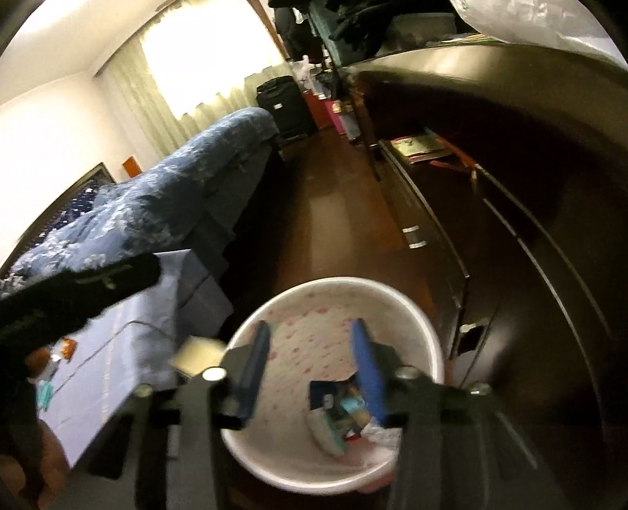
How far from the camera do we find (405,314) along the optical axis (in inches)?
8.59

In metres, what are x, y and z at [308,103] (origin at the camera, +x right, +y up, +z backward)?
(-0.059, 1.590, -2.272)

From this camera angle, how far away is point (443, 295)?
0.425m

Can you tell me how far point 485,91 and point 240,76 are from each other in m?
3.074

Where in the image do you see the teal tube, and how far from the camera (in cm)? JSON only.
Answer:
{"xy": [332, 434], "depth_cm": 31.2}

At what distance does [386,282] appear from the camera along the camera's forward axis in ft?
2.602

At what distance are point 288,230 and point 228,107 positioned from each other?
226.7 cm

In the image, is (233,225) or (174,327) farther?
(233,225)

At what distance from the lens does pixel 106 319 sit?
0.263 m

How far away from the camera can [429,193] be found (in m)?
0.440

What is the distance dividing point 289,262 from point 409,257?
1.636ft

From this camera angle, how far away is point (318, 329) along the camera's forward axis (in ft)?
1.066

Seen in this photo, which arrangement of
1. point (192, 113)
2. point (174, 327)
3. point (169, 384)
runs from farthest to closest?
point (192, 113)
point (174, 327)
point (169, 384)

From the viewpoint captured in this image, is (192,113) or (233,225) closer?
(233,225)

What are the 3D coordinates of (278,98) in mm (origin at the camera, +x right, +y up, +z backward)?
(-361, 1594, -2170)

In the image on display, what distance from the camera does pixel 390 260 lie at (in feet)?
2.799

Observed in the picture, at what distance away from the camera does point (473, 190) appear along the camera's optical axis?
1.307 ft

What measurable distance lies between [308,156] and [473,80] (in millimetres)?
2037
